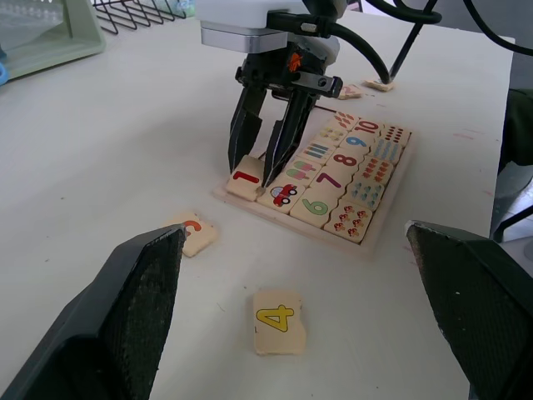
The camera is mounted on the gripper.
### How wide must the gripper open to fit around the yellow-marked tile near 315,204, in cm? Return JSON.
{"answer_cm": 2.6}

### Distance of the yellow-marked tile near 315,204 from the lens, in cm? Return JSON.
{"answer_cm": 25.6}

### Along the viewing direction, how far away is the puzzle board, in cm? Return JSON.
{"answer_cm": 32.3}

